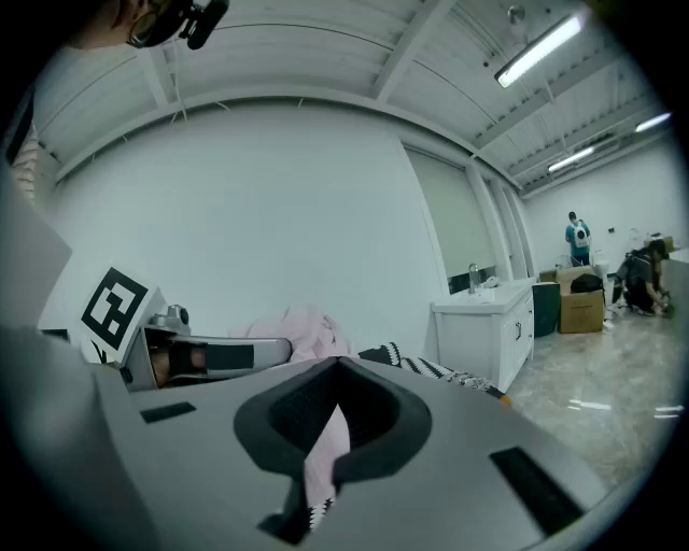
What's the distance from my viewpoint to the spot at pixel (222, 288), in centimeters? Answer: Approximately 68.4 cm.
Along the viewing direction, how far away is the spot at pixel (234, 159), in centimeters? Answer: 78.2 cm, roughly.
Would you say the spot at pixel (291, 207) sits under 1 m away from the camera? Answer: yep
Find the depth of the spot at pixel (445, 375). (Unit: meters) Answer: The spot at pixel (445, 375) sits about 0.564 m away.
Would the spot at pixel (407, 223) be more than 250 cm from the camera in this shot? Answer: nope
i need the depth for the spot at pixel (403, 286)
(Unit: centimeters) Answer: About 96.7 cm from the camera.
